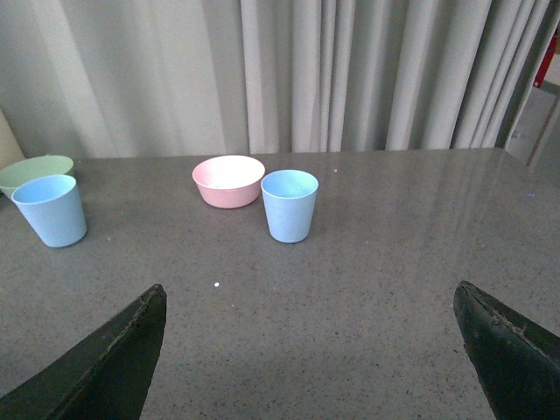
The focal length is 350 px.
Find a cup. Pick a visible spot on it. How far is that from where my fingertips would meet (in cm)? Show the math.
Where the fingertips would meet: pixel (307, 292), depth ≈ 10.0 cm
Cup: pixel (289, 188), depth ≈ 50.5 cm
Ahead = object depth − fingertip depth = 50.5 − 10.0 = 40.5 cm
Right of the fingertips ≈ 0.5 cm
Down from the fingertips ≈ -5.9 cm
Straight-line distance = √(ahead² + right² + down²) = √(40.5² + 0.5² + (-5.9)²) = 40.9 cm
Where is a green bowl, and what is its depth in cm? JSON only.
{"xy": [14, 175], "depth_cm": 60.7}
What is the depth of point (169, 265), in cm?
45.3
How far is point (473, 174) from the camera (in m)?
0.665
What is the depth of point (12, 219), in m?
0.547
